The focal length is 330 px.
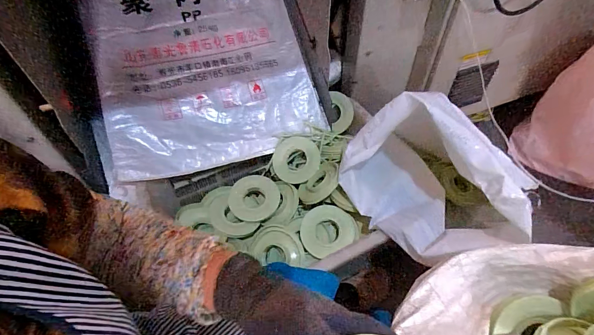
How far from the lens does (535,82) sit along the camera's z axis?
109.4 centimetres

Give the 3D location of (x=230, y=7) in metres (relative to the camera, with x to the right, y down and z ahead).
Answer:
(-0.193, -0.461, 0.932)

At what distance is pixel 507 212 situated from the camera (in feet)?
1.74

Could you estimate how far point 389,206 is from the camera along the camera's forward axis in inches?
29.23

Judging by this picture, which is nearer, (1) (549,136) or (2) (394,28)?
(2) (394,28)

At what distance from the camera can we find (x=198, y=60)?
0.91 metres

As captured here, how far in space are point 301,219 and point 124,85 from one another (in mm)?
579

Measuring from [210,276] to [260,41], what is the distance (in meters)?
0.78

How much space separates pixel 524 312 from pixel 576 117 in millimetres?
729

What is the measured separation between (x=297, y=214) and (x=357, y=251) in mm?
221

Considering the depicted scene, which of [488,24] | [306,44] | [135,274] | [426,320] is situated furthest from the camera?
[306,44]

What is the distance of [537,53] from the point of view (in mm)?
1013

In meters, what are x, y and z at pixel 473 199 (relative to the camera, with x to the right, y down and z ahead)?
(0.514, 0.093, 0.961)

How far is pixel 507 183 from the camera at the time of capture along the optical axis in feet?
1.73

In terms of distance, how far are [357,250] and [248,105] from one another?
19.59 inches

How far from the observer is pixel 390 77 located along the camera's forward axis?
3.112 ft

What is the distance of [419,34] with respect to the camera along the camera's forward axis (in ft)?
2.73

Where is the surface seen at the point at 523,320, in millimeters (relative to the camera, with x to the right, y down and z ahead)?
(307, 207, 451)

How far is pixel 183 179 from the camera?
2.807 feet

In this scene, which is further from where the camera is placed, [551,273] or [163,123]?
[163,123]

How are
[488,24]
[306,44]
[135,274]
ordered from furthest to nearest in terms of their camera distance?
[306,44] > [488,24] > [135,274]

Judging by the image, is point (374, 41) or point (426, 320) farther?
point (374, 41)

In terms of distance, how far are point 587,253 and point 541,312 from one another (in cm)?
9.8
